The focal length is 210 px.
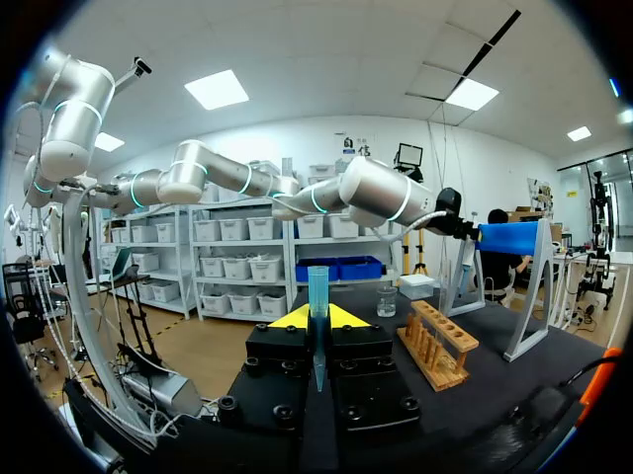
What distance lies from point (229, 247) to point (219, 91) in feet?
6.340

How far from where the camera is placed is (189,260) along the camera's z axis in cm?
257.0

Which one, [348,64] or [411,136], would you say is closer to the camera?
[348,64]

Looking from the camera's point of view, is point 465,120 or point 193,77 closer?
point 193,77

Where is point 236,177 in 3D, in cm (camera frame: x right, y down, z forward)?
(-26.7, -17.1, 61.4)

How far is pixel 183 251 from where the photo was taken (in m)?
2.570

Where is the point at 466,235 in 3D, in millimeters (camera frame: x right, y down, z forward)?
(348, 12, 411)

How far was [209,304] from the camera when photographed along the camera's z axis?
203.6 cm

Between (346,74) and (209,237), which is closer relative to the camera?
(346,74)

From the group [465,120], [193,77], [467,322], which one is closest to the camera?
[467,322]

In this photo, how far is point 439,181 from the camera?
2528mm

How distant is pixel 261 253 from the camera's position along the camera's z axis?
2431 mm

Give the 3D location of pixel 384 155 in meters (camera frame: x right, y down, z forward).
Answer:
(0.846, -1.003, 2.568)

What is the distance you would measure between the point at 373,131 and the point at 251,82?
67.12 inches

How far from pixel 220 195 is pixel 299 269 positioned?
119.3 cm

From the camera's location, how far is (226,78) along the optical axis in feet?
5.084

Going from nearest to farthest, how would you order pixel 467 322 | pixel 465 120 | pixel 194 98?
pixel 467 322, pixel 194 98, pixel 465 120

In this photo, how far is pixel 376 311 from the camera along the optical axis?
2.076 ft

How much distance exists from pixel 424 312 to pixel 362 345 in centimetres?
39.0

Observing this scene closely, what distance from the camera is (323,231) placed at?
2218mm

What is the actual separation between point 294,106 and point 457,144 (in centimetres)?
250.0

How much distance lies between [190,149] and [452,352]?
83.7cm

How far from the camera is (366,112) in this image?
2488mm
